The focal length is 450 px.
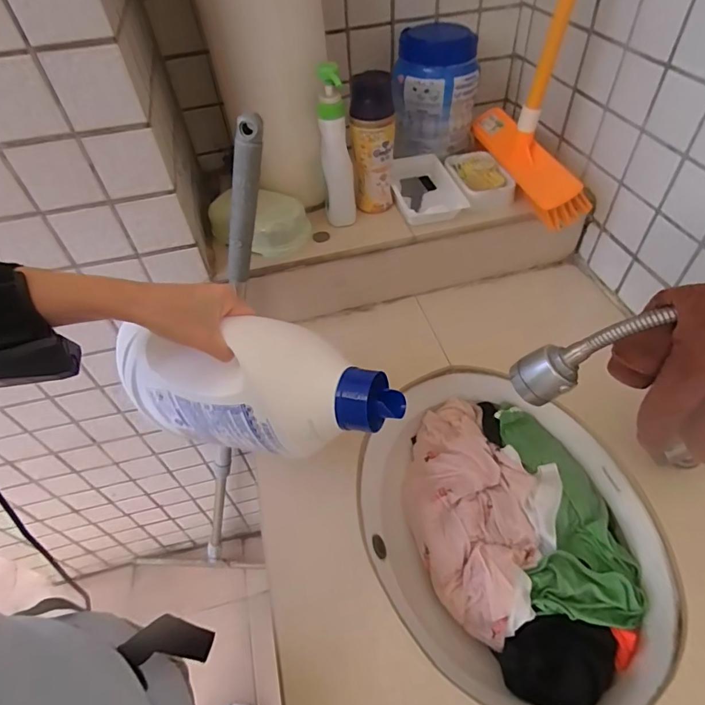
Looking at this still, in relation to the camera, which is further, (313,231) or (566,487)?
(313,231)

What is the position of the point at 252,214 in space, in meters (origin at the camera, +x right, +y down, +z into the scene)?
(-0.123, -0.169, 0.543)

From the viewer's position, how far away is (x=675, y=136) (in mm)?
549

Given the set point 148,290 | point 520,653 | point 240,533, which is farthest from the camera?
point 240,533

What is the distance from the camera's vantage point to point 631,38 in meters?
0.563

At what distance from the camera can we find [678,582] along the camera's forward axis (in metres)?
0.489

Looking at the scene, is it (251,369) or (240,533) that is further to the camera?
(240,533)

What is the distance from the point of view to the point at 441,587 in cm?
53.5

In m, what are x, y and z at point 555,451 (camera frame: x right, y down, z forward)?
(0.274, 0.133, 0.612)

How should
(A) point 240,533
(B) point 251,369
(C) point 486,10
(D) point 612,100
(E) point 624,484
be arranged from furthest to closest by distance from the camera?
(A) point 240,533 → (C) point 486,10 → (D) point 612,100 → (E) point 624,484 → (B) point 251,369

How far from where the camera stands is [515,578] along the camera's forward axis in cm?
51.0

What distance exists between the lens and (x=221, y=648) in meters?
1.194

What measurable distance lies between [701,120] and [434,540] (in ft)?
1.944

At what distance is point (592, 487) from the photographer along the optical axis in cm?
58.2

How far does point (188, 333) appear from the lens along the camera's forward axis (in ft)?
1.269

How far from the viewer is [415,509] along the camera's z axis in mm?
599

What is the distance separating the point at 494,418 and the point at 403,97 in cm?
52.9

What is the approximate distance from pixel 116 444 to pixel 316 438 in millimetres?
639

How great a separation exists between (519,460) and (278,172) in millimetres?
573

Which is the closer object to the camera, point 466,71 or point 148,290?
point 148,290

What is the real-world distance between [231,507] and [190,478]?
0.238m

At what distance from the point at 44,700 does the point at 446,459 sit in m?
0.486

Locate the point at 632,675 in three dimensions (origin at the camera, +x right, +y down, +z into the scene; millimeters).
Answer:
(277, 319, 457)
